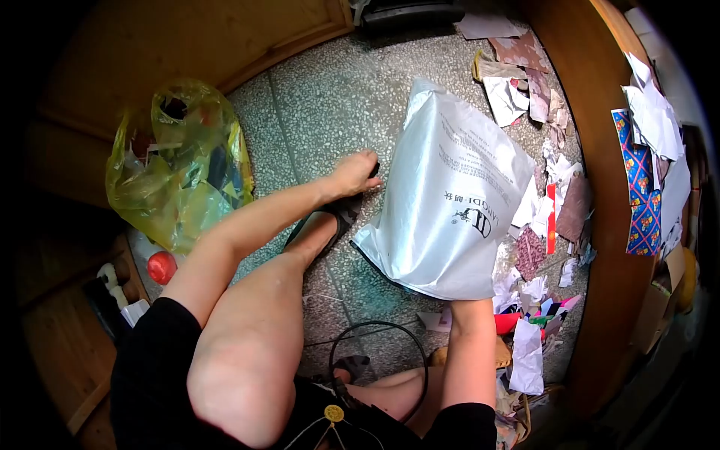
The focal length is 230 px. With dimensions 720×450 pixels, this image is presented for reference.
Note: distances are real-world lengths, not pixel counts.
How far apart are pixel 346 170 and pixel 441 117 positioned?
0.700 ft

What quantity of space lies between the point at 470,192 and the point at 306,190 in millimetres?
268

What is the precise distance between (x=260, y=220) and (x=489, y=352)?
36.5 cm

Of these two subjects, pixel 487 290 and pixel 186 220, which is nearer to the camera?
pixel 487 290

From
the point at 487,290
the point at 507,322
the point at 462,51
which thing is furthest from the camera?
the point at 507,322

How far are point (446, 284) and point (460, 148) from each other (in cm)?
28.0

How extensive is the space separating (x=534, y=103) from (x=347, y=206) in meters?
0.569

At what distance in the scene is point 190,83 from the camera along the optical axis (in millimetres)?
321

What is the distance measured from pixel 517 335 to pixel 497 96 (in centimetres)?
63.8

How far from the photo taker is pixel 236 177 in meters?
0.447

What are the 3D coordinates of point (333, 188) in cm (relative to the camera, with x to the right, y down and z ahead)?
(-5.1, -7.6, 38.0)

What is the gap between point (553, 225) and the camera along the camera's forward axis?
19.80 inches

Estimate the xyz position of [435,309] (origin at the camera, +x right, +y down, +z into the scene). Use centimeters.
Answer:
(18.7, 20.0, 56.8)

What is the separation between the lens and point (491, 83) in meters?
0.417

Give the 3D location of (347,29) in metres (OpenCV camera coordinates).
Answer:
(-0.041, -0.489, 0.391)

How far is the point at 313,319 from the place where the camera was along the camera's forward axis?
0.586m

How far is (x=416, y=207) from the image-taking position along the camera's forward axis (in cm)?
32.8

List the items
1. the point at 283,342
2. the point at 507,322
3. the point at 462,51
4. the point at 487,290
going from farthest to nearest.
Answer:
the point at 507,322
the point at 462,51
the point at 487,290
the point at 283,342

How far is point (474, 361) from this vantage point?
23.6 centimetres

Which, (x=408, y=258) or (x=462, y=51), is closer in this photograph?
(x=408, y=258)

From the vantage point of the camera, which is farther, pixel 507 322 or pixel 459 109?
pixel 507 322

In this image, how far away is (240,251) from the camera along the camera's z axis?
282 millimetres

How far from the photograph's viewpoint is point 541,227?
50.9cm
